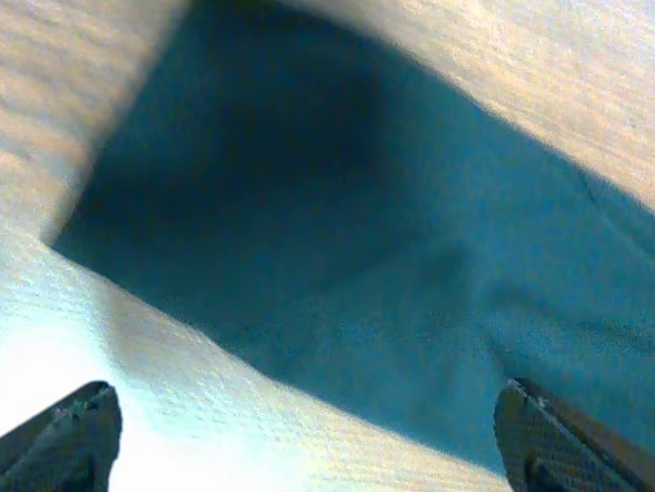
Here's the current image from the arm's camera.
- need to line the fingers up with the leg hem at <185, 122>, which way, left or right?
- left
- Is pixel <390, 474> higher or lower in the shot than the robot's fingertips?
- lower
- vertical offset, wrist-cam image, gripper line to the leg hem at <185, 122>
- up: 26 mm
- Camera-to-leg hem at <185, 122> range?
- 184 mm
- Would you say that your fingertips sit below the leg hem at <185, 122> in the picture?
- yes
